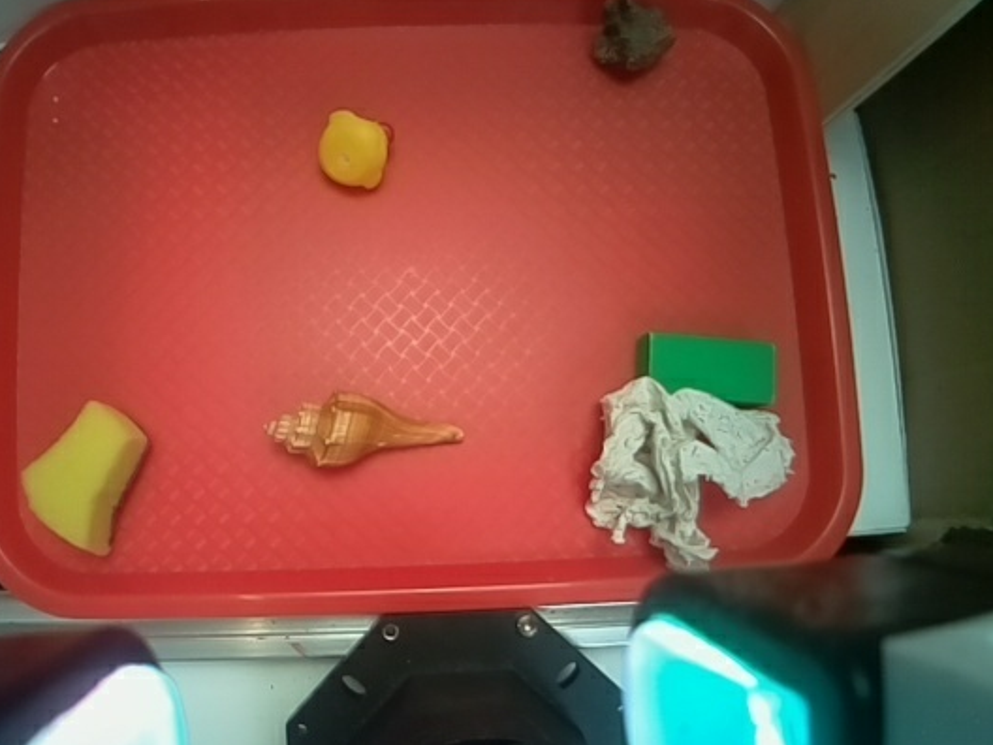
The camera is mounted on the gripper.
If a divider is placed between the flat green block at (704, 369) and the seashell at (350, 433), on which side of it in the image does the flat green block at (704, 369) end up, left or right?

Right

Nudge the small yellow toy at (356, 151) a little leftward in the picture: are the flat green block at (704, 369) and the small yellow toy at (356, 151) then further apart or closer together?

Further apart

